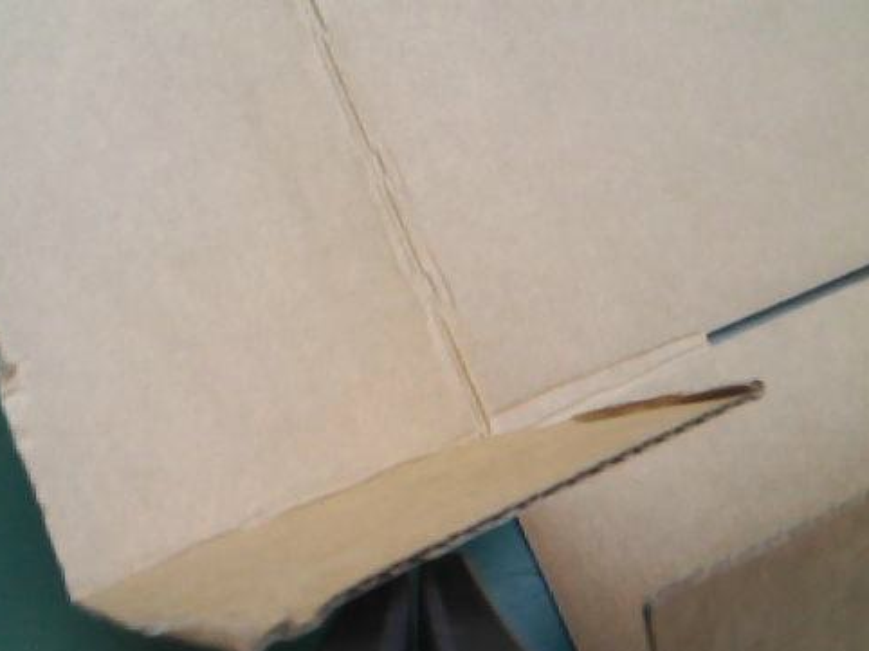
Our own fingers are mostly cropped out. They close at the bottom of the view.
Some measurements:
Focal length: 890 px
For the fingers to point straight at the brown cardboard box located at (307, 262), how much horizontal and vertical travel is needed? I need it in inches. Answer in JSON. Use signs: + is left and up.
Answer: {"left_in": 1.0, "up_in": 1.0}
